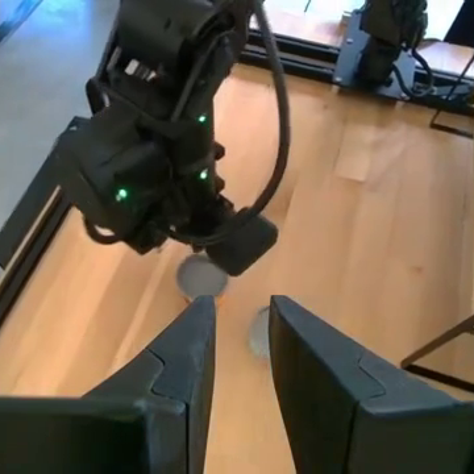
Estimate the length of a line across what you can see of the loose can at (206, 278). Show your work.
True span ≈ 6.8 cm
Opposite edges: (176, 276), (228, 281)
Span in pixels = √((228 - 176)² + (281 - 276)²) = 52 px
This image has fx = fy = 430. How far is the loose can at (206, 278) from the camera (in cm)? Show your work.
Depth = focal length × true span / span in pixels = 430 × 6.8 / 52 = 56.2 cm
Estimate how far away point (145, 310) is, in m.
0.53
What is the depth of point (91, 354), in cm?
50.3
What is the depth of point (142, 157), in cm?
30.1
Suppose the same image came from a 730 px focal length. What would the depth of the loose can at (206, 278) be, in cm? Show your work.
Depth = focal length × true span / span in pixels = 730 × 6.8 / 52 = 95.5 cm
